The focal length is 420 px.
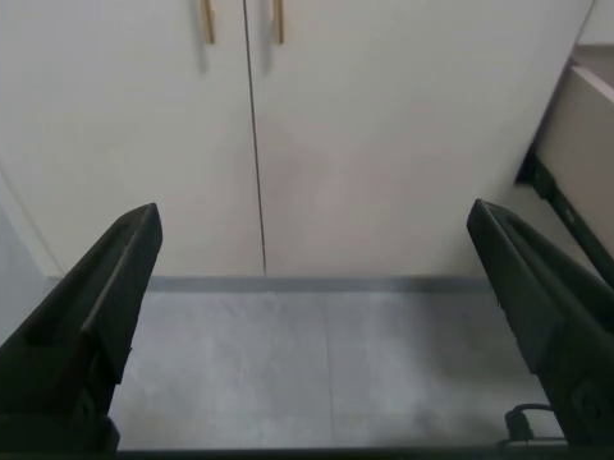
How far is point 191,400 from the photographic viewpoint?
2.518ft

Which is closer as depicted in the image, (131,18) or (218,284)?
(131,18)

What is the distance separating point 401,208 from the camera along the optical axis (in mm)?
724

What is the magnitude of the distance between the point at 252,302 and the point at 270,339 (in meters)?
0.111

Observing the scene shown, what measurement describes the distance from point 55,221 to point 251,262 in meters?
0.357

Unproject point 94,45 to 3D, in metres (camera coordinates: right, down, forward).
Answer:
(-0.263, -0.229, 0.501)

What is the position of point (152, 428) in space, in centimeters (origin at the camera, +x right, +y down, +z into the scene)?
(-27.6, 35.6, 72.5)

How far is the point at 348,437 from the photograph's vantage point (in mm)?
723

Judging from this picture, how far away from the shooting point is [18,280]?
726 millimetres

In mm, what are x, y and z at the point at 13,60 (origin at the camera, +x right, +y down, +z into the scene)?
(-372, -215, 507)

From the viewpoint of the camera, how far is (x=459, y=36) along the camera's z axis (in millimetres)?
519

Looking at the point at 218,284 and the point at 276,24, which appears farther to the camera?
the point at 218,284

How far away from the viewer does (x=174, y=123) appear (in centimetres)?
58.4

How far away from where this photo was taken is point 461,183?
687 millimetres

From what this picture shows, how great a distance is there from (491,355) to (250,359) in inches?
19.12

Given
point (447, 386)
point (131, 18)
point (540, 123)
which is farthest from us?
point (447, 386)

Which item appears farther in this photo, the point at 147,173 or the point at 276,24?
the point at 147,173

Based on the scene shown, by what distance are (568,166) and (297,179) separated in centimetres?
38.0

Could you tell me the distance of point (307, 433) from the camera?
2.387 ft

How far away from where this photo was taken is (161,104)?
1.844 ft

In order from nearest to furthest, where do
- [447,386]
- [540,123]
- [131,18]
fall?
1. [131,18]
2. [540,123]
3. [447,386]

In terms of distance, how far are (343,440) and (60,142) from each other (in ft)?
2.172

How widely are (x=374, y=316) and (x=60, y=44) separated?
747 millimetres
